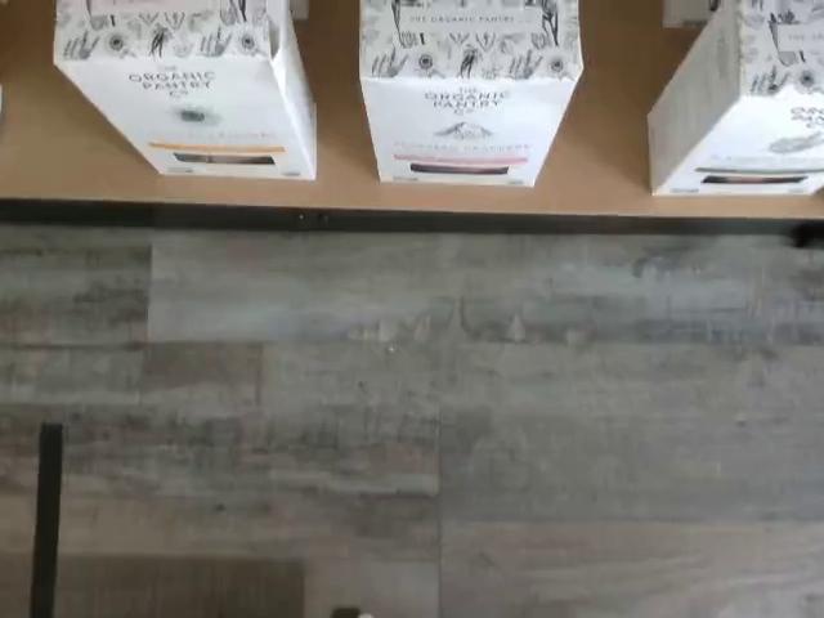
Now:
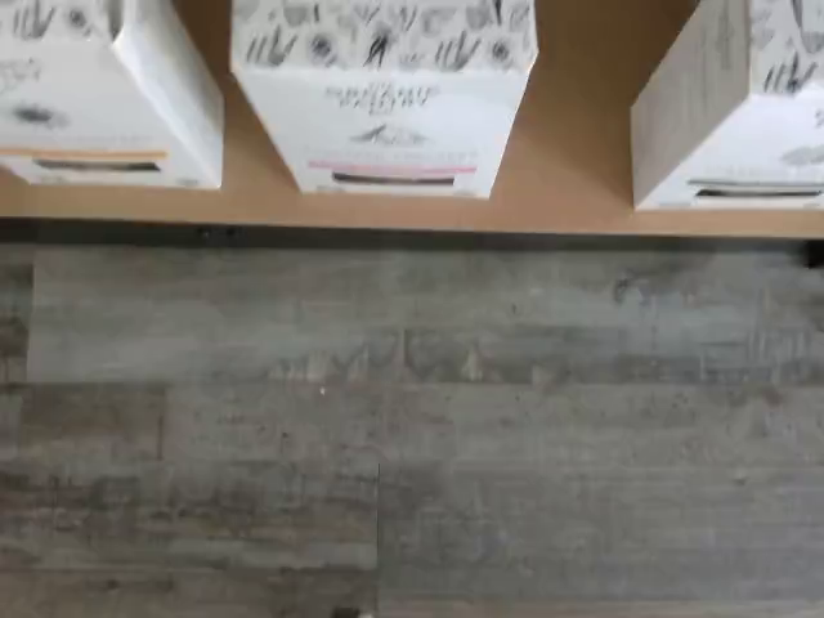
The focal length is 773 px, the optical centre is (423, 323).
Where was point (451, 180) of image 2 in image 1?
[506, 170]
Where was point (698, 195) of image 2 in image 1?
[704, 181]
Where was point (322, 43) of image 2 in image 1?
[426, 59]
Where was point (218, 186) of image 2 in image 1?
[313, 177]
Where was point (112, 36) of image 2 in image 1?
[272, 55]
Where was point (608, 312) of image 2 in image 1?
[629, 284]
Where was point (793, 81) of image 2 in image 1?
[773, 86]
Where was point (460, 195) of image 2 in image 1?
[510, 183]
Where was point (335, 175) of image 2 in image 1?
[413, 166]
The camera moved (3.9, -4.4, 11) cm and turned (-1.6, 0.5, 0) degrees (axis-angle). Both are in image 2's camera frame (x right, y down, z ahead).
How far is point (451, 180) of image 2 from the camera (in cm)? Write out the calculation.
Match in image 1: (506, 170)
Lens distortion: small
Without the rotation = (506, 170) rotated by (1.6, -0.5, 0) degrees = (500, 148)
Disparity in x = 500 - 451 = 49 px
Pixels from centre = 500 - 423 = 77 px
Depth = (focal length * move right - pixels from centre * move ahead) / disparity = (773 * 3.9 - 77 * 11) / 49 = (3014.7 - 847) / 49 = 2167.7 / 49 = 44.2 cm
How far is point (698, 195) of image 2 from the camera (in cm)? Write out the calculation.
Match in image 1: (704, 181)
Lens distortion: small
Without the rotation = (704, 181) rotated by (1.6, -0.5, 0) degrees = (698, 159)
Disparity in y = 159 - 195 = -36 px
Pixels from centre = 159 - 323 = -164 px
Depth = (focal length * move down - pixels from centre * move ahead) / disparity = (773 * (-4.4) - (-164) * 11) / (-36) = (-3401.2 - (-1804)) / (-36) = -1597.2 / (-36) = 44.4 cm
